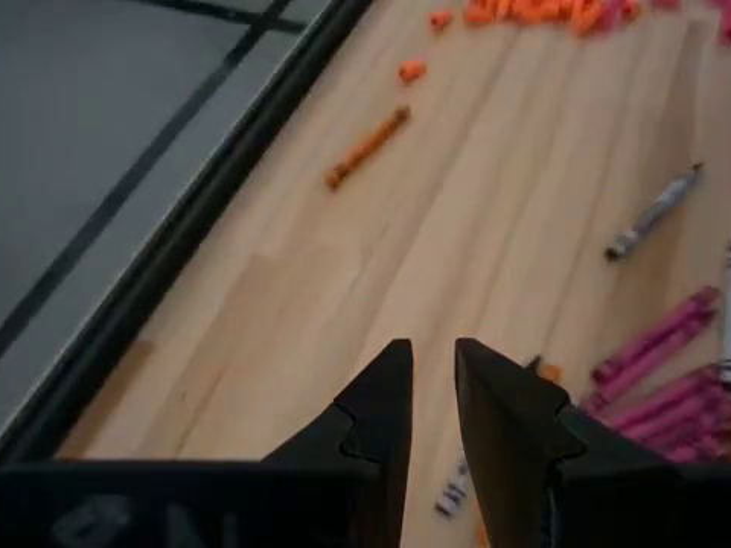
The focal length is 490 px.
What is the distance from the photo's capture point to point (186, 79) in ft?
5.686

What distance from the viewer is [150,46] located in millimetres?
1863

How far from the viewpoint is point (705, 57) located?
0.333m

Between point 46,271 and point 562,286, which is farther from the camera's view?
point 46,271

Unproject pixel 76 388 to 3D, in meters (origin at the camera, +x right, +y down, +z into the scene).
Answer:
(-0.159, 0.063, 0.280)

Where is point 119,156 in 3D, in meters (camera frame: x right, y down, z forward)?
(-0.771, -0.371, 1.599)

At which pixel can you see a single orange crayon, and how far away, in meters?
(369, 148), 0.340 meters

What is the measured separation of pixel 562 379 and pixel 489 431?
188mm

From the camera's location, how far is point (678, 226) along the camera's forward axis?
10.86 inches

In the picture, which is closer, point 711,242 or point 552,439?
point 552,439

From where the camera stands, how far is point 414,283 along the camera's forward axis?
288 mm

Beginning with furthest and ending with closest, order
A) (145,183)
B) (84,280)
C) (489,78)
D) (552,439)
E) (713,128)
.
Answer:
(145,183), (84,280), (489,78), (713,128), (552,439)

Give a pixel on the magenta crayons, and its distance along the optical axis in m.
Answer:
(654, 338), 0.242 m

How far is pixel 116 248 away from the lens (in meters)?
1.407

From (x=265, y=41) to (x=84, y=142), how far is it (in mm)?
692

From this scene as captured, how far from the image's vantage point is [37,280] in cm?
141.0

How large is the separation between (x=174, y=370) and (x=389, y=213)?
15.8 cm

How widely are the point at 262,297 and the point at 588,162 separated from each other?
0.731 ft

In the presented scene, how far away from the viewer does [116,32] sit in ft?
6.367
